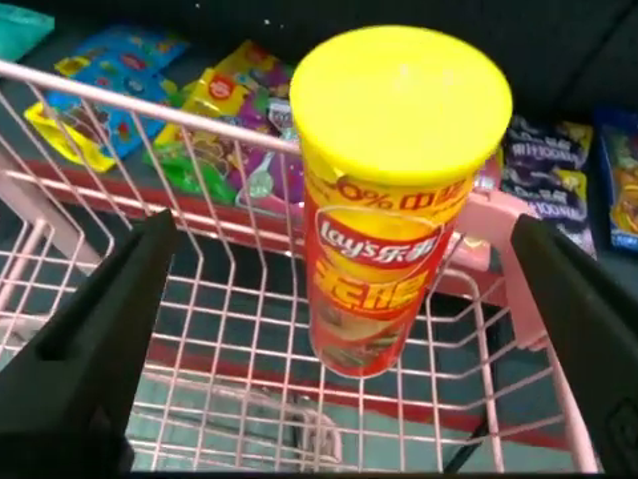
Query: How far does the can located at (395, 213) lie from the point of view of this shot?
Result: 0.135 m.
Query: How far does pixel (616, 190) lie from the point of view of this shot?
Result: 0.525 m.
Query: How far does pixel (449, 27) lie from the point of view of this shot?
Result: 0.559 m.
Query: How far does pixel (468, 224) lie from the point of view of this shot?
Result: 0.234 m.
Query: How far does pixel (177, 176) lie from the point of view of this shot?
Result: 0.460 m.
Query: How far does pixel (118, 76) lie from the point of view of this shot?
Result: 0.503 m.
